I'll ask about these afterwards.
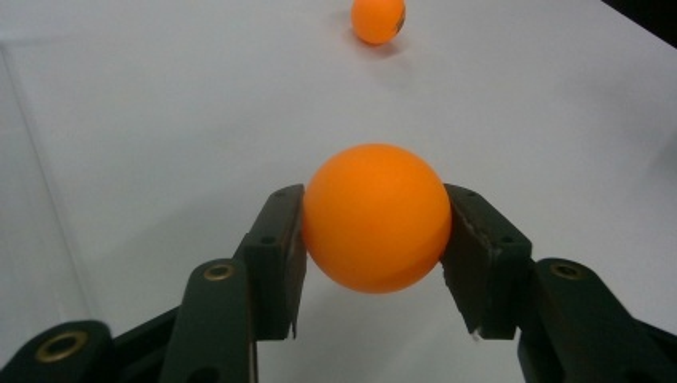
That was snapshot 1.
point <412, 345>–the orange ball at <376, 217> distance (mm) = 110
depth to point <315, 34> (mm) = 258
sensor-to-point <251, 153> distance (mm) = 191
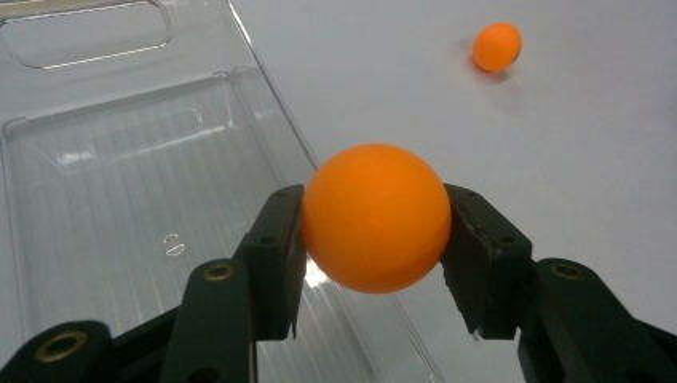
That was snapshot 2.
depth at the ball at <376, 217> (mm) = 68
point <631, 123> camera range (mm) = 314
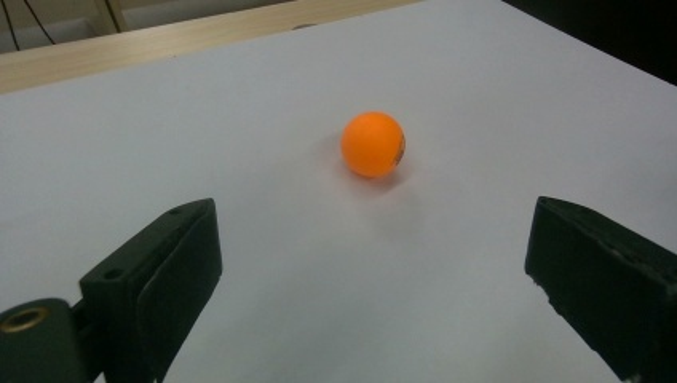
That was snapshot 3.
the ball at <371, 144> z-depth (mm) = 201
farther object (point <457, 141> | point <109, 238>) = point <457, 141>
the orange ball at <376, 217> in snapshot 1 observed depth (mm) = 70
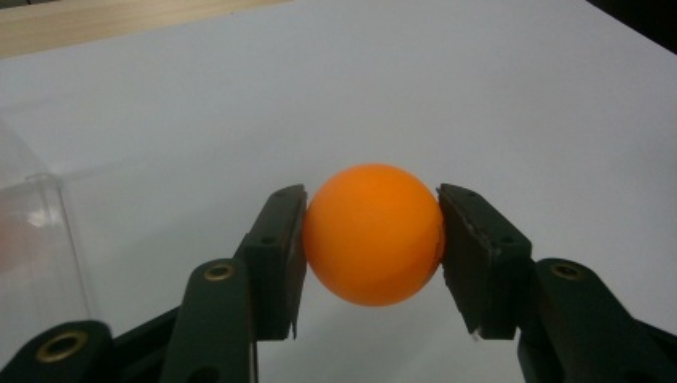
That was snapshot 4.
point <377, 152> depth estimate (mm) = 233
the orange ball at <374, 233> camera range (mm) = 78
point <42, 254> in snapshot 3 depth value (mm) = 170
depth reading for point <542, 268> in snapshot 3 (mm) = 72
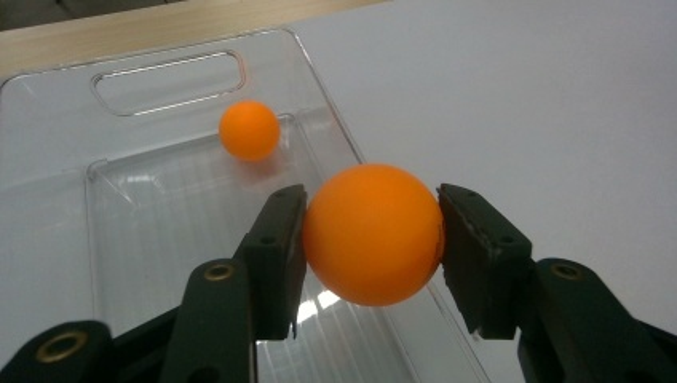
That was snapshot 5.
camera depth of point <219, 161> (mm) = 248
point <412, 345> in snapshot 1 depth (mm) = 155
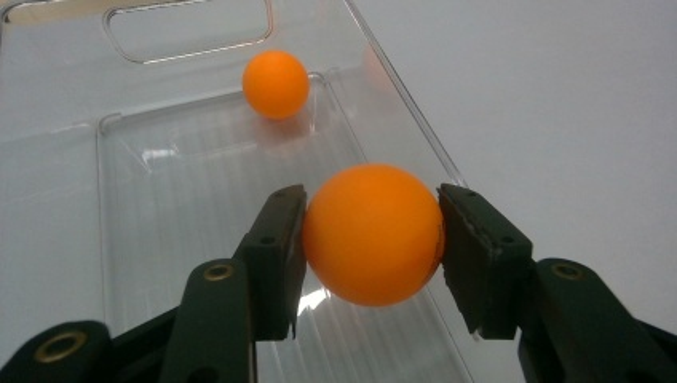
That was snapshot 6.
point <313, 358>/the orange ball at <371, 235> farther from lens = point <313, 358>
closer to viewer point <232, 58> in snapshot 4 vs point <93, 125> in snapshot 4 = point <93, 125> in snapshot 4
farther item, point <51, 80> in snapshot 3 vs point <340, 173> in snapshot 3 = point <51, 80> in snapshot 3
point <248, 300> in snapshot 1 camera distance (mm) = 62
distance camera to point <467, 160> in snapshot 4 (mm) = 240
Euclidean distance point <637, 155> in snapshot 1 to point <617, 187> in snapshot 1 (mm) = 51
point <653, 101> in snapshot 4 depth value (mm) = 308
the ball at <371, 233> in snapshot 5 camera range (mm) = 82
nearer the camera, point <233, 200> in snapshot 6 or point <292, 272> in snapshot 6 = point <292, 272> in snapshot 6
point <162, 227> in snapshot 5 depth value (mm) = 220
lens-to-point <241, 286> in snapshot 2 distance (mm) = 65
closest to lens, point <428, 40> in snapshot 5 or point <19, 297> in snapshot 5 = point <19, 297> in snapshot 5
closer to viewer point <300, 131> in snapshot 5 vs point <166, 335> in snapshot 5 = point <166, 335> in snapshot 5
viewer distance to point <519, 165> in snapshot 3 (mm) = 248
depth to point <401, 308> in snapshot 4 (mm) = 178
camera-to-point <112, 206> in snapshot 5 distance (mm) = 224
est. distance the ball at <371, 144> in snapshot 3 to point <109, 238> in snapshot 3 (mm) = 149
